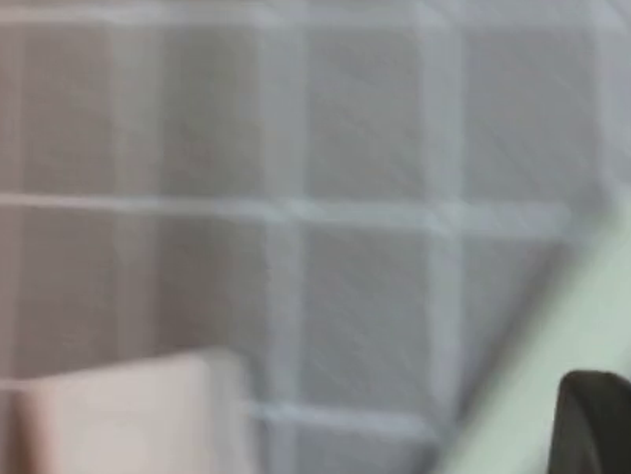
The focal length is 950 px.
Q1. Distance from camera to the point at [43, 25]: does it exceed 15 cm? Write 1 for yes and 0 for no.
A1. 1

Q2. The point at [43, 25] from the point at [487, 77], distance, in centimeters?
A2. 12.6 cm.

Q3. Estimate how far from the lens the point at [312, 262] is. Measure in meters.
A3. 0.249 m.

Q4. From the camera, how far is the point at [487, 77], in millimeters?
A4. 241 mm.

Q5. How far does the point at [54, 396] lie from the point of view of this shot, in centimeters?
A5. 23.1 cm.

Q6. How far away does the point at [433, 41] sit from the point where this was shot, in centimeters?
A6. 24.5 cm.

